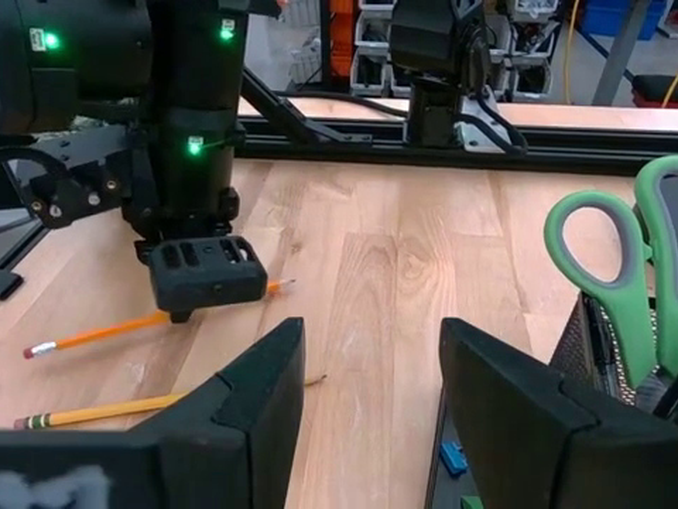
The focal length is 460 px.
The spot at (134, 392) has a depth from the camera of 29.0 cm.
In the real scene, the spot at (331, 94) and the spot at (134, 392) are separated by 49.7 cm, point to point.
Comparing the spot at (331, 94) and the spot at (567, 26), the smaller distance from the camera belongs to the spot at (331, 94).
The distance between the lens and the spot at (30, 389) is 29.0 cm.
